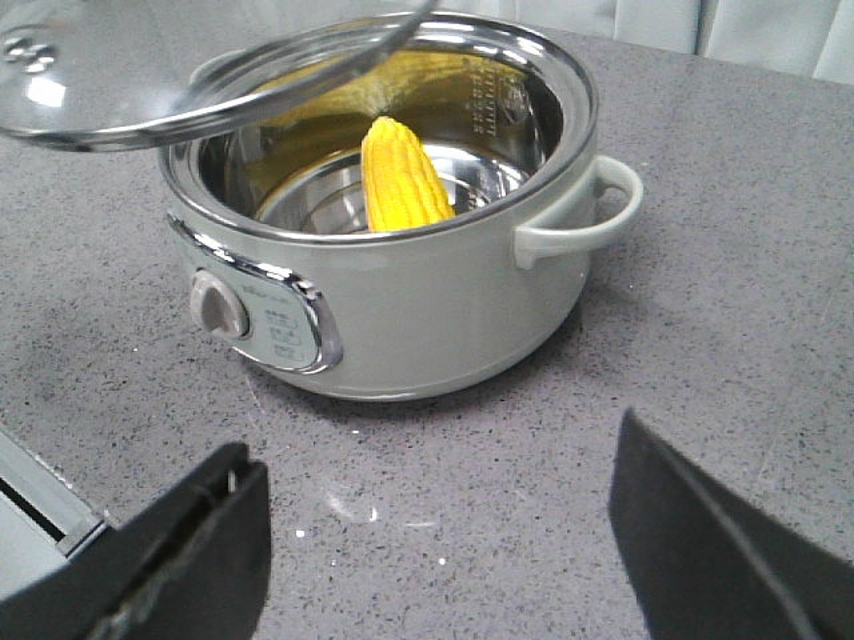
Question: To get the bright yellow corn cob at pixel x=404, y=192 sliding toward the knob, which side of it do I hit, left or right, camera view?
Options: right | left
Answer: right

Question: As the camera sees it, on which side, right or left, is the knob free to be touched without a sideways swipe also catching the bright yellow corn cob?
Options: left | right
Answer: left

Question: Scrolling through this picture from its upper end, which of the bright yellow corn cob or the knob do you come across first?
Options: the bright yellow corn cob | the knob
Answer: the bright yellow corn cob

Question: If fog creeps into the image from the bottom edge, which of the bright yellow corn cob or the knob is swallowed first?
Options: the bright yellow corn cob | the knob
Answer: the knob

